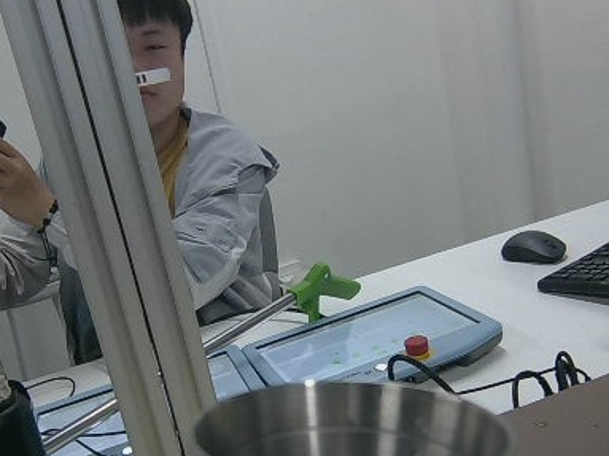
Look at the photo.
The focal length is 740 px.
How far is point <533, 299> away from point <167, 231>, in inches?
~29.3 inches

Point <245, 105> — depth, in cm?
~246.0 centimeters

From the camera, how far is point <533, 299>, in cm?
~106.3 centimeters

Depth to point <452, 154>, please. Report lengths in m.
~2.775 meters

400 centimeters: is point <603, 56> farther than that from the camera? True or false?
false

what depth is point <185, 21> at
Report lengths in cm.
~125.6 centimeters

